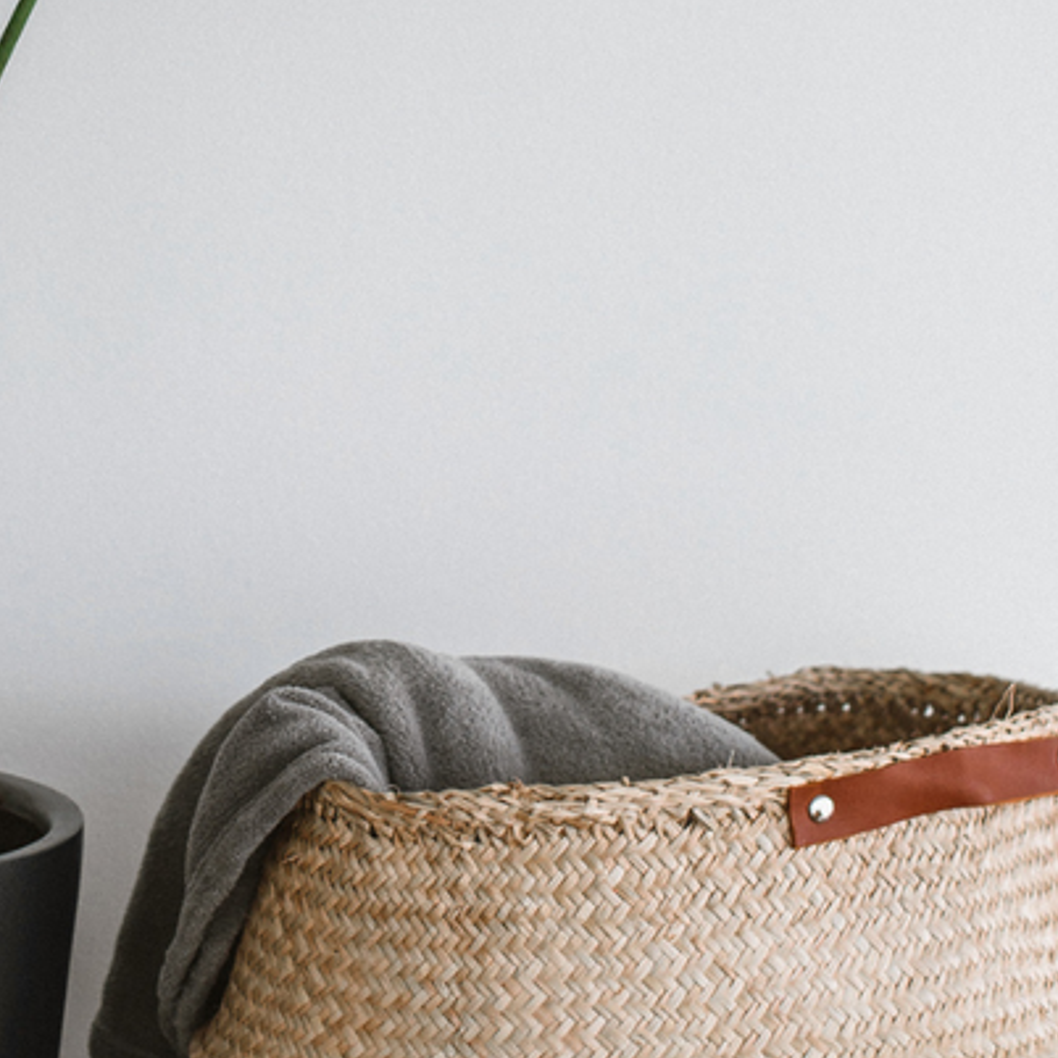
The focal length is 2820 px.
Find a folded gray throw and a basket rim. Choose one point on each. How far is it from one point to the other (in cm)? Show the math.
Folded gray throw: at (359, 746), depth: about 93.5 cm
Basket rim: at (719, 782), depth: about 89.2 cm
Difference across the image: about 11.1 cm
Depth difference = 93.5 - 89.2 = 4.3 cm
Total distance = sqrt(difference across the image^2 + depth difference^2) = sqrt(11.1^2 + 4.3^2) = 11.9 cm
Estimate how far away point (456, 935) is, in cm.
88.8
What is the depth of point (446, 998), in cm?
88.6
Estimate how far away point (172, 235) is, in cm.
112.3
